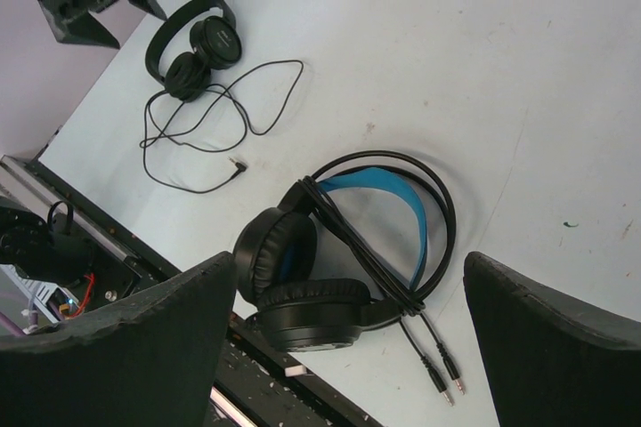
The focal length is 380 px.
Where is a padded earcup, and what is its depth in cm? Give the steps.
Pixel: (329, 289)
Opposite edges: (259, 296), (369, 290)
Span in pixels = sqrt((369 - 259)^2 + (296 - 290)^2) = 110 px
Actual span ≈ 9.6 cm
Distance from the camera = focal length * actual span / span in pixels = 380 * 9.6 / 110 = 33.2 cm
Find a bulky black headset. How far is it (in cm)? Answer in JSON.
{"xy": [215, 39], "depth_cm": 51.9}
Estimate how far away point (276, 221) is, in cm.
35.5
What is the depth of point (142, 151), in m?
0.560
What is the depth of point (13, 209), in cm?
40.7
